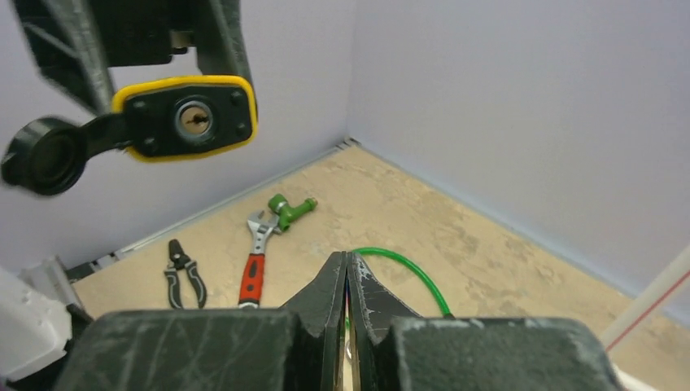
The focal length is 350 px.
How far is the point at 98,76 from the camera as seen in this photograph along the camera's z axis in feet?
0.41

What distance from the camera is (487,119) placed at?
73.9cm

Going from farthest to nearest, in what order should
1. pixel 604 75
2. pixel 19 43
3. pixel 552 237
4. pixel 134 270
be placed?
pixel 552 237
pixel 134 270
pixel 604 75
pixel 19 43

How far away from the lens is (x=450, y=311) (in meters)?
0.61

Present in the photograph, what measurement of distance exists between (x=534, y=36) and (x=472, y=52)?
118 mm

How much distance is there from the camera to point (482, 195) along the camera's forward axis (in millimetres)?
823

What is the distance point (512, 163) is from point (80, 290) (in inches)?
33.00

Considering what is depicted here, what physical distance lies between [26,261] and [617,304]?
104.7 cm

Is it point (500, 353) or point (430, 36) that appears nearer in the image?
point (500, 353)

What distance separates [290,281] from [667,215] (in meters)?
0.66

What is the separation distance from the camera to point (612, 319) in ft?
2.01

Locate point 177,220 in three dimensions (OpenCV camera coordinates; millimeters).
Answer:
(-380, 44, 768)

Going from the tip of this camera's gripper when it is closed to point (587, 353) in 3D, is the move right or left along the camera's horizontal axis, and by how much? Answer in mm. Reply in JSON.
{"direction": "right", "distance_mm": 23}

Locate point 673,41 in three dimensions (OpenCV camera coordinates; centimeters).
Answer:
(46.4, -22.9, 50.5)

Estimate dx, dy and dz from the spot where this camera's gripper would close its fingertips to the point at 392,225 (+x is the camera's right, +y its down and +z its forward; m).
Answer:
(0.090, 0.027, 0.613)

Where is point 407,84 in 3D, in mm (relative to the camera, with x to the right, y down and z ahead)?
(132, -275, 840)

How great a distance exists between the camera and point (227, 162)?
801 mm

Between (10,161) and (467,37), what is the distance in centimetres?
75.5

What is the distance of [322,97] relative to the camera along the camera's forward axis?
0.92 metres

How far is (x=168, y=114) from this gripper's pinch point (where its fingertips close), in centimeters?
8.8

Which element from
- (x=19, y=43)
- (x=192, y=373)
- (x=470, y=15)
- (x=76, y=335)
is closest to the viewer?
(x=192, y=373)

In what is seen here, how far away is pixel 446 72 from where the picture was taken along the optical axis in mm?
758

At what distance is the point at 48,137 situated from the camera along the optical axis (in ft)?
0.30

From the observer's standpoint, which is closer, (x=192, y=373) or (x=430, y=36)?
(x=192, y=373)

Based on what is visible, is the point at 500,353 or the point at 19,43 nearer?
the point at 500,353

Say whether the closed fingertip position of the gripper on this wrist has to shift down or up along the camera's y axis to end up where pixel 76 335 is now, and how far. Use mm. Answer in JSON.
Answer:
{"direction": "down", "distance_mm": 121}

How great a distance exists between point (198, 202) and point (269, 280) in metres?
0.29
